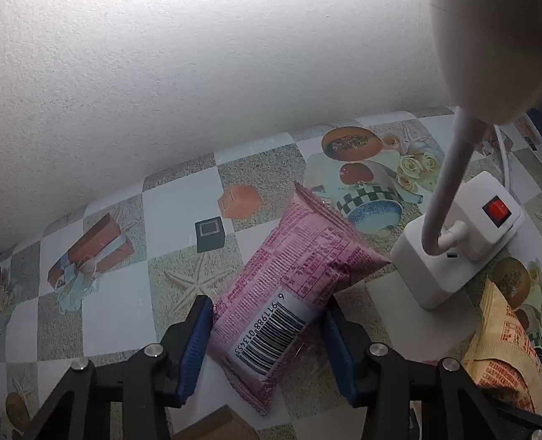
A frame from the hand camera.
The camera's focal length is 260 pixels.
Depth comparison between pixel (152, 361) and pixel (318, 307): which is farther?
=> pixel (318, 307)
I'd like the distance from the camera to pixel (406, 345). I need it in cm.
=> ~11.8 cm
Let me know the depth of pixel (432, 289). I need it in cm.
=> ~11.5 cm
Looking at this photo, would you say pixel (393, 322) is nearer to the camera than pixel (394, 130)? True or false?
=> true
